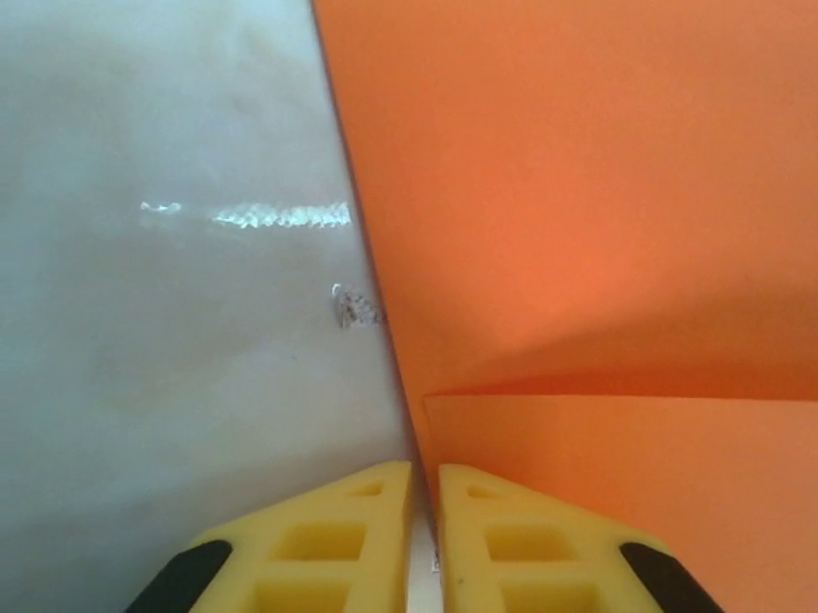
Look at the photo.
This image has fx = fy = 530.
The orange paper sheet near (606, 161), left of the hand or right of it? Right
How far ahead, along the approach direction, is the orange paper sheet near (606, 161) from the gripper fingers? Approx. 30 mm
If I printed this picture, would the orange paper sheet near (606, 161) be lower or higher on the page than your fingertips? Higher
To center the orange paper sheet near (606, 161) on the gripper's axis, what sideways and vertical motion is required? 33 mm right / 51 mm up
